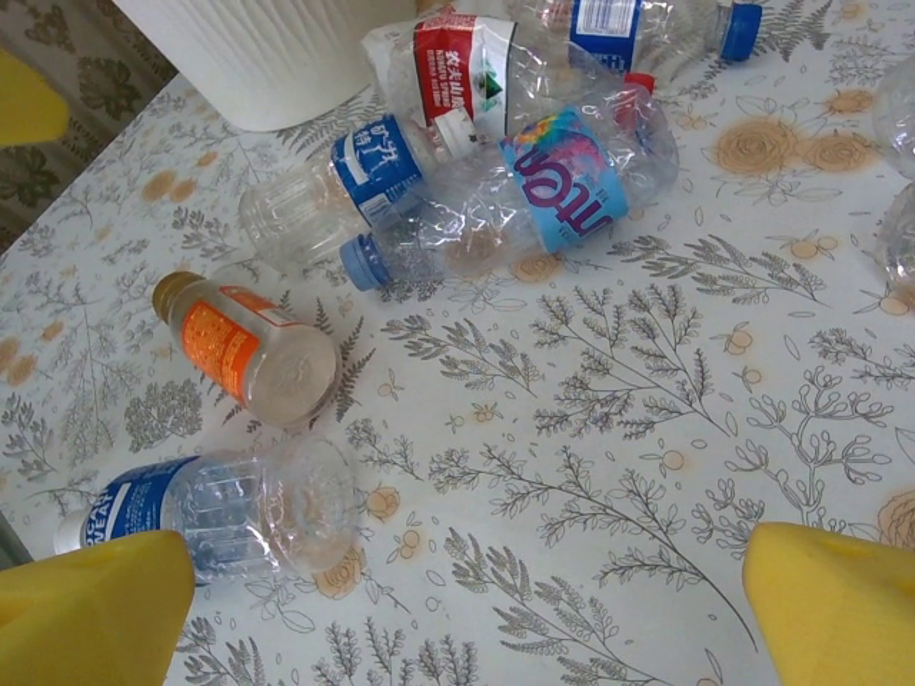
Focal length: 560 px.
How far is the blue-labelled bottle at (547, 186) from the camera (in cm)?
31.2
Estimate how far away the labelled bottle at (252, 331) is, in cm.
30.6
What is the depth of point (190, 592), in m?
0.093
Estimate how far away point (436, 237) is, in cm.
31.4
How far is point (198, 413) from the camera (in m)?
0.367
